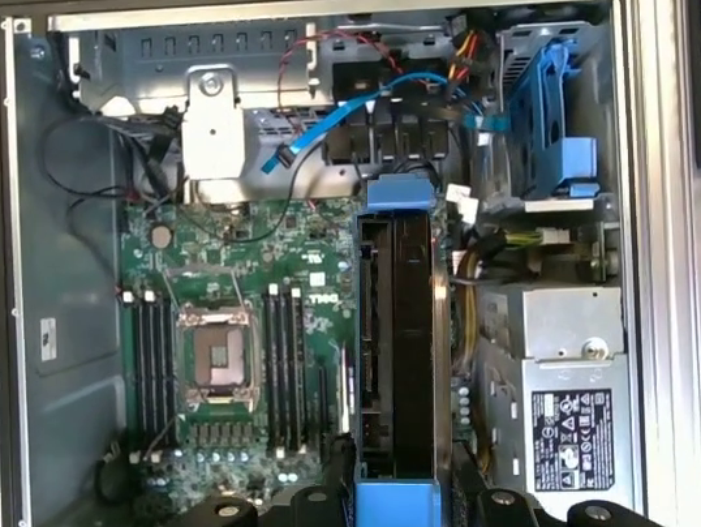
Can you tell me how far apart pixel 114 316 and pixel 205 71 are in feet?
0.778

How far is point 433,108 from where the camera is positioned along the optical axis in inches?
12.76

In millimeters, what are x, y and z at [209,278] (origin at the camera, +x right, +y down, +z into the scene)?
(-133, 14, 486)

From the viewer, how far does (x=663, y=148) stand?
1.601 ft

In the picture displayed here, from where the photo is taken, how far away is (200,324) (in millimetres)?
482

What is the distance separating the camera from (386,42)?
0.369m

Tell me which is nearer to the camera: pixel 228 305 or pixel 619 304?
pixel 619 304

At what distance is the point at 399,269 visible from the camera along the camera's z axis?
0.133 meters

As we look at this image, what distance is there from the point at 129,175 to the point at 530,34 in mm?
376

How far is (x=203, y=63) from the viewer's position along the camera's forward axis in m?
0.401

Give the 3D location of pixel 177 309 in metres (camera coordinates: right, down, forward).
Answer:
(-0.162, 0.044, 0.484)

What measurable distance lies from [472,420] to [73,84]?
0.435 m

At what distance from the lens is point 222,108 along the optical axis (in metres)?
0.401

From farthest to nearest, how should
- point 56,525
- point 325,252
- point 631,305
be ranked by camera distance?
1. point 325,252
2. point 56,525
3. point 631,305

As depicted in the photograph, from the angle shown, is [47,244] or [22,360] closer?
[22,360]

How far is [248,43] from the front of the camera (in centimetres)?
39.7

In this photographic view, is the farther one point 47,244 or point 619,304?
point 47,244

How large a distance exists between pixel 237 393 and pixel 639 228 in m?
0.358

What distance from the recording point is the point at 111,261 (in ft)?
1.550

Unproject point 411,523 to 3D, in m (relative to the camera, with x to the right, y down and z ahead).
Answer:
(0.015, 0.063, 0.123)

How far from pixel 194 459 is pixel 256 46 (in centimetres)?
37.0

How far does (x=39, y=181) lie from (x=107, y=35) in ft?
0.393

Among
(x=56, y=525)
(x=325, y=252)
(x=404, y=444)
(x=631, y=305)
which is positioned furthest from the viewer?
(x=325, y=252)
